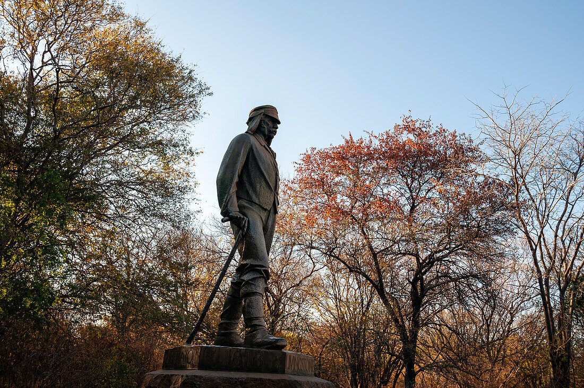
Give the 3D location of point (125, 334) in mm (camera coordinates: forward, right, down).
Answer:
(13297, -4832, 4079)

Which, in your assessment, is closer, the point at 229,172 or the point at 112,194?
the point at 229,172

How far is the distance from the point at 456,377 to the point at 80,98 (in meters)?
14.3

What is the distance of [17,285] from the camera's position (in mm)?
10594

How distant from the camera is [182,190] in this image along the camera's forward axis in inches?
597

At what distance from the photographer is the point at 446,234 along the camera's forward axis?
1555cm

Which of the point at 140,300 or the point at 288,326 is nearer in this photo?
the point at 140,300

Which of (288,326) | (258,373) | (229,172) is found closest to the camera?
(258,373)

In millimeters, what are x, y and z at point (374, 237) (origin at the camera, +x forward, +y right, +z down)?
(16188, 2890, 1543)

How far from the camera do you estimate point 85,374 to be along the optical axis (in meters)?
12.2

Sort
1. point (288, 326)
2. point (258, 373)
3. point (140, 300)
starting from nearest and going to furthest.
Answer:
point (258, 373)
point (140, 300)
point (288, 326)

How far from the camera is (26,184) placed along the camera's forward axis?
11734 mm

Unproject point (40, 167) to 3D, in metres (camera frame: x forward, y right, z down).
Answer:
(12.35, -6.77, -0.72)

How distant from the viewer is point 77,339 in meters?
12.5

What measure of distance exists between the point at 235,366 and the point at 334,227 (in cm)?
1388

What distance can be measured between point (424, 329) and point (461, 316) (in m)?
2.62

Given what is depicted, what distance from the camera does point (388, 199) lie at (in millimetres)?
17906

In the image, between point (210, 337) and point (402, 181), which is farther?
point (402, 181)

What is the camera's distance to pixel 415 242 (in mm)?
15258

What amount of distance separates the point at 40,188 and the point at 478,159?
12945 millimetres

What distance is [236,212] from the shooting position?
410cm

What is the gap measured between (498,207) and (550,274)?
3.14 m

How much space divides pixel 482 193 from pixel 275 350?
14.5m
